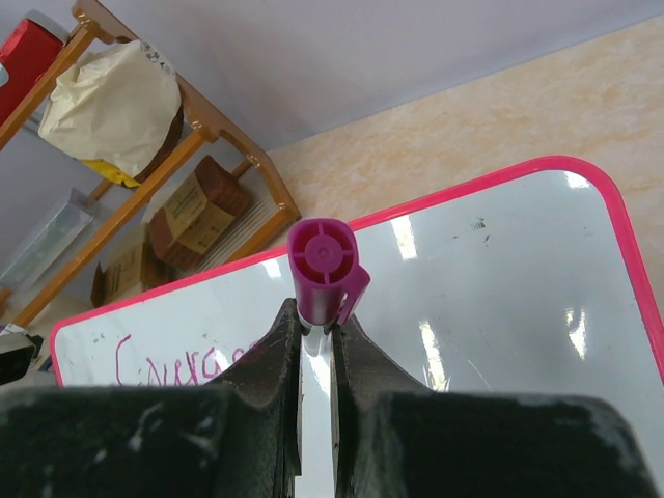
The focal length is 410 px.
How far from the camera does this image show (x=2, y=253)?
0.697 m

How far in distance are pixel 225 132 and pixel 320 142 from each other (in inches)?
5.43

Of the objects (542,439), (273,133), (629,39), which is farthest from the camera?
(273,133)

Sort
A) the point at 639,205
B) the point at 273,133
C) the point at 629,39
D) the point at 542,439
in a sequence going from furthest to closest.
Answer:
1. the point at 273,133
2. the point at 629,39
3. the point at 639,205
4. the point at 542,439

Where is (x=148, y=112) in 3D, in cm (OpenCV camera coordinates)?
(-20.7, -15.8, 45.6)

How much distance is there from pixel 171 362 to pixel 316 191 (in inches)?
12.70

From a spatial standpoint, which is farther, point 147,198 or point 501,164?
point 147,198

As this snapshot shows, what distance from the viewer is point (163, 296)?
27.8 cm

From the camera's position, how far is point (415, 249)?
0.632 feet

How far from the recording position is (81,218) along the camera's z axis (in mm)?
541

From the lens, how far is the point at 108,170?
1.553 ft

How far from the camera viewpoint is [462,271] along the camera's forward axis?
183mm

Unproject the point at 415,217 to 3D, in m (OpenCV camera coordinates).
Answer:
(0.039, -0.017, 0.191)

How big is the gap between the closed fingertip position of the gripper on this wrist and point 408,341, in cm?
6.8

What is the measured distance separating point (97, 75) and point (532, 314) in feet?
1.454

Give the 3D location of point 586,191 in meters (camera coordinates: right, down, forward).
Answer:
(0.100, -0.024, 0.158)

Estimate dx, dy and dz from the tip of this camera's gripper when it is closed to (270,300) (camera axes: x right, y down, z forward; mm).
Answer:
(-32, 7, 86)

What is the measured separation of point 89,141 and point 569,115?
19.09 inches

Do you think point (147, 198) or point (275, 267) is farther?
point (147, 198)

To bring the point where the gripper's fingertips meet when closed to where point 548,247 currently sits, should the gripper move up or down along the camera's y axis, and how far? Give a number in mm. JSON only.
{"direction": "up", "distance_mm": 22}

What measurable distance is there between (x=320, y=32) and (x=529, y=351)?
444 mm

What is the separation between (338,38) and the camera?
19.03 inches

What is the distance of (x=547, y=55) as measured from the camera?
42.7 cm

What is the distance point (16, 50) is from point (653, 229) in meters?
0.601

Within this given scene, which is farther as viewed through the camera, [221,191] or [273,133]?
[273,133]

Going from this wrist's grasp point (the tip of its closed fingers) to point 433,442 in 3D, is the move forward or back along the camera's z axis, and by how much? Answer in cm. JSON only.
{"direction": "back", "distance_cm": 11.7}

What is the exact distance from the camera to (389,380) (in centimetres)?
8.0
